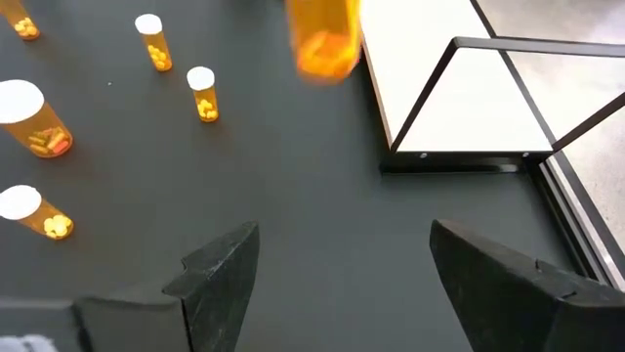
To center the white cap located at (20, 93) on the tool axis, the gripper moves 27.5 centimeters to the left and 2.7 centimeters up.
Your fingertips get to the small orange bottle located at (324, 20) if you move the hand 0.5 centimeters to the left, 7.4 centimeters up and 7.9 centimeters forward.
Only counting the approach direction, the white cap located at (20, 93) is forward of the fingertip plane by 19.4 centimeters.
